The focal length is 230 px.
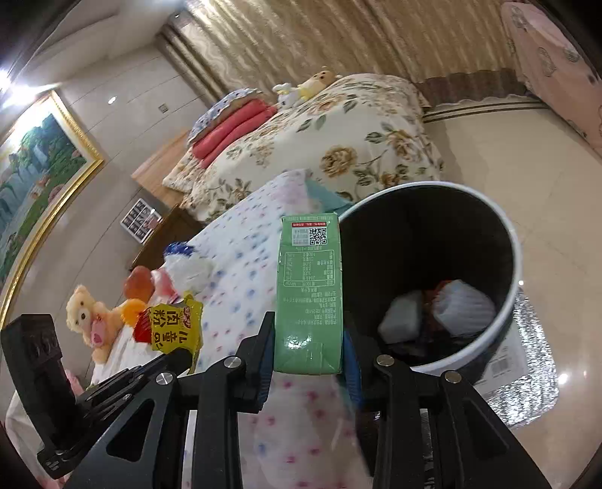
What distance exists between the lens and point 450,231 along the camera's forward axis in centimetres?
22.4

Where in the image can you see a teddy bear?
(90, 320)

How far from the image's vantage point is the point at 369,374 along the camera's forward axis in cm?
7.4

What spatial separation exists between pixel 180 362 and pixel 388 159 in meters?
0.785

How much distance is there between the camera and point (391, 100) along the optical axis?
25.88 inches

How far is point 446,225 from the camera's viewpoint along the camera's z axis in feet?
0.735

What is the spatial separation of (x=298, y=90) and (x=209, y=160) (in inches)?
28.05

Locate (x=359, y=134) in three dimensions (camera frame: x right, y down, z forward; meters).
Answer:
(0.184, -0.422, 0.698)

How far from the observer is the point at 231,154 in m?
1.097

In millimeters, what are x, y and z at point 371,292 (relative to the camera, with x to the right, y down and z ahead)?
(83, 43, 283)

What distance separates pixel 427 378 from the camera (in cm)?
7.0

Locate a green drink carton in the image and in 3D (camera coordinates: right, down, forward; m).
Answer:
(309,293), at (0.002, 0.017, 0.109)

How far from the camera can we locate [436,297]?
235 mm

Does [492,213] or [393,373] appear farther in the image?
[492,213]

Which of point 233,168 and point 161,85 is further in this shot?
point 161,85

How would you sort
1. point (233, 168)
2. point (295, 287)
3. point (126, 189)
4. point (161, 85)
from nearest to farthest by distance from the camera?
1. point (295, 287)
2. point (233, 168)
3. point (126, 189)
4. point (161, 85)

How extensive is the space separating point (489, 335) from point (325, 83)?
4.440 feet

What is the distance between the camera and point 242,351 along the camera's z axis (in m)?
0.086

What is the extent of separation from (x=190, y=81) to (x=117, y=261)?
1.930 meters

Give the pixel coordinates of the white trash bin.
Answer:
(516, 241)
